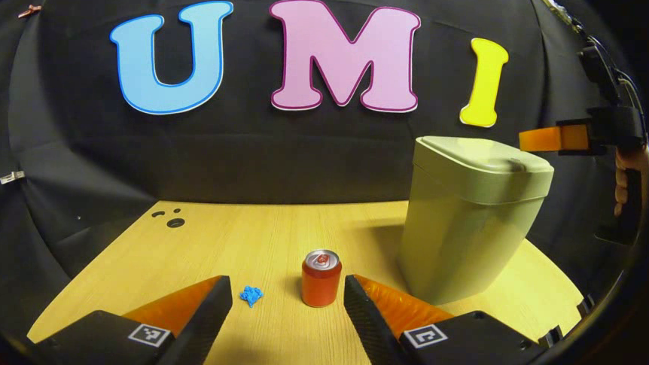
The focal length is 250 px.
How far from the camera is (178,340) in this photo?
64 mm

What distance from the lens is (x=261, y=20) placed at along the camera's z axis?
1.356 feet

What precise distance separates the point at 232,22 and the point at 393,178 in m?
0.619

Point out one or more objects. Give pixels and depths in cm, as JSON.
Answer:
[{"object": "small blue crumpled paper", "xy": [251, 295], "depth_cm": 35.2}, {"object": "small red pop can", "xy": [321, 278], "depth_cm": 32.5}]

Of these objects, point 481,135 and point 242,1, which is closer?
point 242,1

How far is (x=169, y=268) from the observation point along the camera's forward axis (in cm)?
39.3

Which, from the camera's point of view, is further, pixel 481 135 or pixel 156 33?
pixel 481 135

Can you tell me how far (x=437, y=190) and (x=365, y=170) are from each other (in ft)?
1.120

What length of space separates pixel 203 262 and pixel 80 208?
0.515 m

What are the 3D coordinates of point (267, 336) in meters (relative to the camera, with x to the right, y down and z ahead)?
(-0.073, 0.266, 0.286)

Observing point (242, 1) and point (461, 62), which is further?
point (461, 62)

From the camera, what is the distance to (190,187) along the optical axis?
61.2cm

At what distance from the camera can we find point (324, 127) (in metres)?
0.571

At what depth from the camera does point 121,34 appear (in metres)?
0.326

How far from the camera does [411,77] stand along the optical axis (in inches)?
20.23

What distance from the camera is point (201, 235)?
1.701 feet

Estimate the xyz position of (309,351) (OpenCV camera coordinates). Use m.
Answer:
(-0.008, 0.276, 0.265)

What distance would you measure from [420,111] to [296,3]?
0.422 metres
